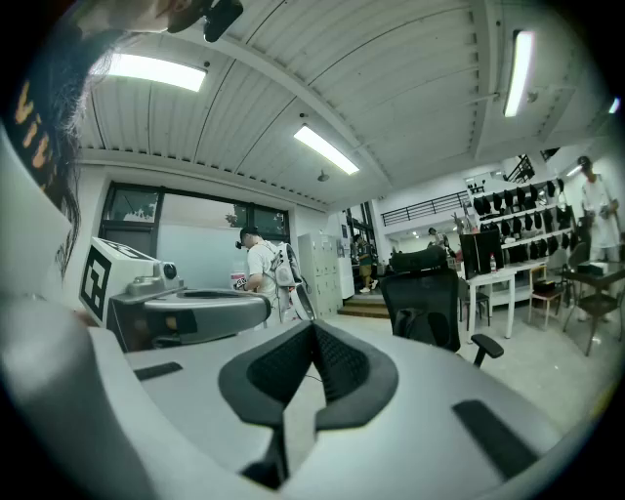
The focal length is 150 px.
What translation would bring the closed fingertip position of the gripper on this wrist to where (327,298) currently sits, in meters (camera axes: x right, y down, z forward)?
(0.322, 1.046, 2.899)

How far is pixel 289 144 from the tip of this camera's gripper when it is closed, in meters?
2.304

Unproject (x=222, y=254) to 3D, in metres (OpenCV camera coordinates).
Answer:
(-1.614, 0.137, 2.368)

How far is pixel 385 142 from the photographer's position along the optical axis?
6.112ft

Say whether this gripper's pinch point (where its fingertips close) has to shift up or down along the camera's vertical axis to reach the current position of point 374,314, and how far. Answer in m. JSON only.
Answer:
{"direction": "down", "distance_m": 1.290}

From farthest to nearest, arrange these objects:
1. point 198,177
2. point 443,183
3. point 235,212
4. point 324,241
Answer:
point 443,183 > point 324,241 > point 235,212 > point 198,177

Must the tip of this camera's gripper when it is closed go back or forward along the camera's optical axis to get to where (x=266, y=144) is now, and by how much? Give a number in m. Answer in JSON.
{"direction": "forward", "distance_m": 1.640}

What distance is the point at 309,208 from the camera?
367.5 cm

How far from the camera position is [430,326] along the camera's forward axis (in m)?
0.636

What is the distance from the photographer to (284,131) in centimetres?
158.6

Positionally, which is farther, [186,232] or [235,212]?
[235,212]

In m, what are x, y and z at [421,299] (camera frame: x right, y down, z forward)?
(0.704, 0.342, 0.794)

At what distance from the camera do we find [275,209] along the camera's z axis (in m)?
3.306

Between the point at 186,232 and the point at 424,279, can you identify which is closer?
the point at 424,279

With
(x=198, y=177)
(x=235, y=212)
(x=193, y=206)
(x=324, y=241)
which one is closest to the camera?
(x=198, y=177)

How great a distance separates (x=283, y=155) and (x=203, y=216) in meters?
1.728

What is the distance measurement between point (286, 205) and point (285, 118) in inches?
76.65

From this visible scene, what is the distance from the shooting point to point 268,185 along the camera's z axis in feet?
9.092

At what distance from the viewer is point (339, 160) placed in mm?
1814

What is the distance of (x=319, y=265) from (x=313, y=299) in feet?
2.301

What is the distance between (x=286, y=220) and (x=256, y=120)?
2259 mm

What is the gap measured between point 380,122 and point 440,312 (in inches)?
87.42

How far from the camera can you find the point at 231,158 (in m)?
1.879

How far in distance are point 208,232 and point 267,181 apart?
1.455 meters

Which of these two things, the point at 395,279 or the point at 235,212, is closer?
the point at 395,279

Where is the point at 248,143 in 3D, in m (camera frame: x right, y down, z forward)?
(-0.878, -1.419, 1.665)

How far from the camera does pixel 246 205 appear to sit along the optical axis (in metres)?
2.821
